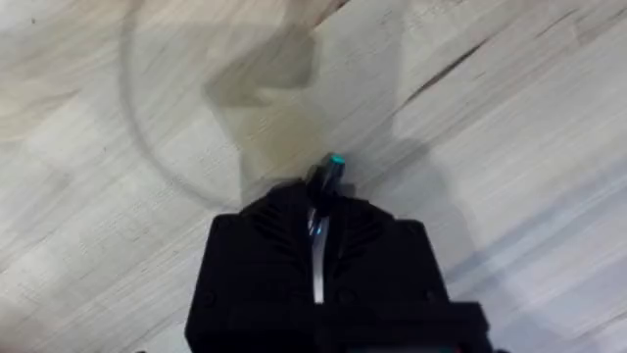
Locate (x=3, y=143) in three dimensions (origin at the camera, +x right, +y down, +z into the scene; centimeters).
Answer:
(-16.5, -1.5, 18.8)

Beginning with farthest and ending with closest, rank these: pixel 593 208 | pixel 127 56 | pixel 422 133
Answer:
pixel 593 208 > pixel 422 133 > pixel 127 56

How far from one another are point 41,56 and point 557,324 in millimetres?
357

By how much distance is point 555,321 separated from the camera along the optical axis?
254 mm

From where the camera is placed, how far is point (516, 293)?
243mm

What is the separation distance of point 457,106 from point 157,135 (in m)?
0.162

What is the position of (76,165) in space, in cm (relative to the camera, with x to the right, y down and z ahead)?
(-13.1, -0.3, 19.4)

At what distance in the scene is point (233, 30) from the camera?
0.578 feet

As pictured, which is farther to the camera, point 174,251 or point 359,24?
point 174,251

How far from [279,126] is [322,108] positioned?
25 mm

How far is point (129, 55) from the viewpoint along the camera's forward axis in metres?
0.177

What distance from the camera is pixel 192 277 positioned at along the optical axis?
0.223m

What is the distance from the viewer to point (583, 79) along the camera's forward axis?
19.4 cm

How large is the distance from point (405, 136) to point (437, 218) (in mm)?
57

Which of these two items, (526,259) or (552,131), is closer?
(552,131)

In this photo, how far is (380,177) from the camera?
0.681ft

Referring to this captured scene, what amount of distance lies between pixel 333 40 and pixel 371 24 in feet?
0.067

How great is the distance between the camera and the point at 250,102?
7.42 inches

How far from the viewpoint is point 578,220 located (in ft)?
0.740

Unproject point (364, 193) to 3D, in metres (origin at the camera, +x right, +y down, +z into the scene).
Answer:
(0.028, 0.013, 0.210)

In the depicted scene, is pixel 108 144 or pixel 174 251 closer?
pixel 108 144

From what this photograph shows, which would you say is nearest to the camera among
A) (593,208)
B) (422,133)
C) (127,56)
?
(127,56)

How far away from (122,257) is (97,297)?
0.035m
